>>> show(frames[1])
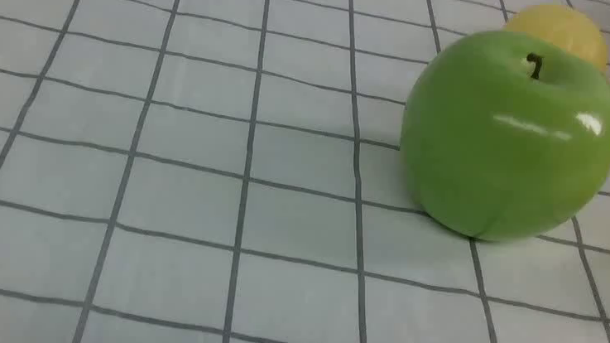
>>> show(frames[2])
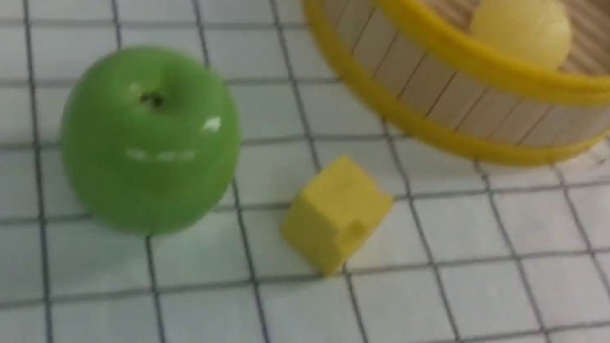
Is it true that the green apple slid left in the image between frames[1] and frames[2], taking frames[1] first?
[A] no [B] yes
[B]
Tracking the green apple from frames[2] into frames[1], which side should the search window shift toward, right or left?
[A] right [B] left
[A]
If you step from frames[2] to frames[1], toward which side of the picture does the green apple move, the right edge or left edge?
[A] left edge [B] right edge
[B]
